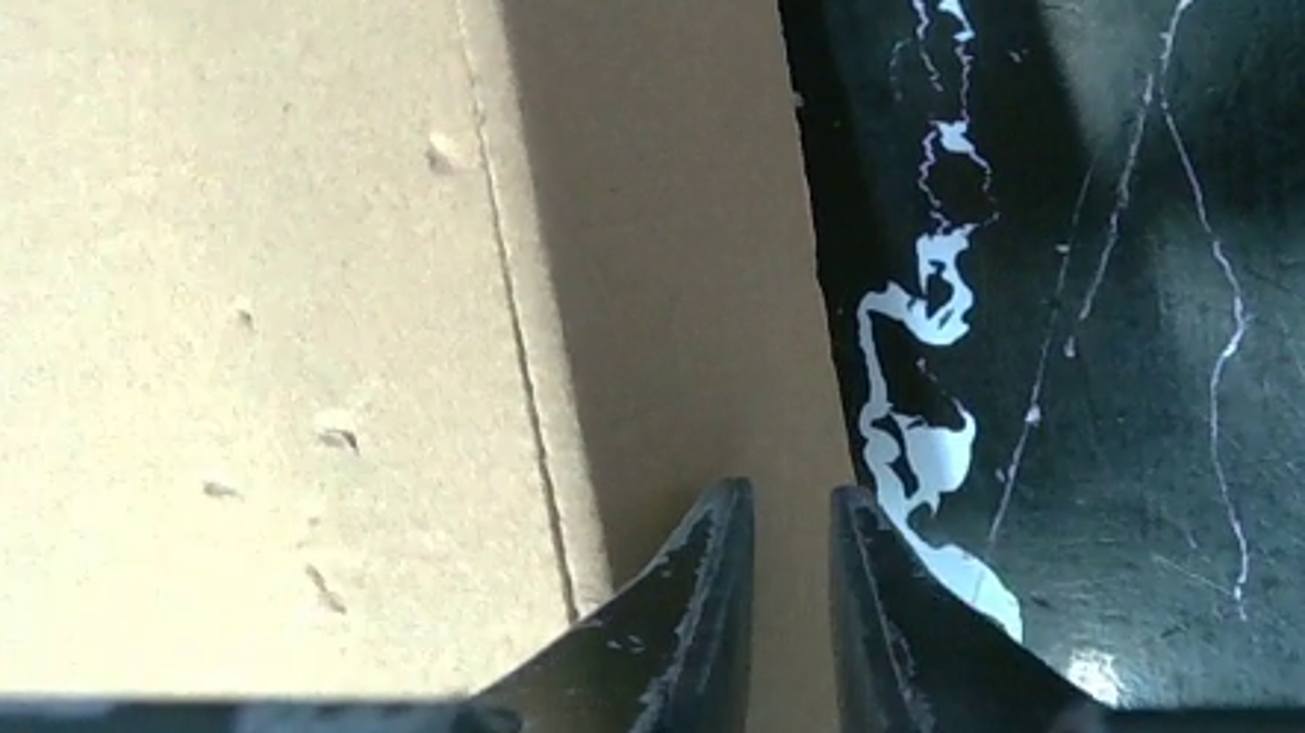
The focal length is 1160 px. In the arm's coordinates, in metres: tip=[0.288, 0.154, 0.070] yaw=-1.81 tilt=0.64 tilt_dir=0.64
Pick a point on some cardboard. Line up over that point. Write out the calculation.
Cardboard: pixel (331, 236)
Spot straight below the gripper: (962, 328)
Error right in the image ~ -0.050 m
Error up in the image ~ 0.035 m
Image right, in the arm's axes = (cos(yaw), sin(yaw)) = (cos(-1.81), sin(-1.81)) = (-0.237, -0.972)
Image up, in the arm's axes = (-sin(yaw), cos(yaw)) = (0.972, -0.237)
Move = error right * image right + error up * image up = -0.050 * (-0.237, -0.972) + 0.035 * (0.972, -0.237) = (0.046, 0.040) m
New position = tip + move = (0.288, 0.154) + (0.046, 0.040) = (0.334, 0.194) m
Length of the move = sqrt(0.046**2 + 0.040**2) = 0.061 m
Lined up to begin with (within 0.02 m)? 0.061 >= 0.02, so no
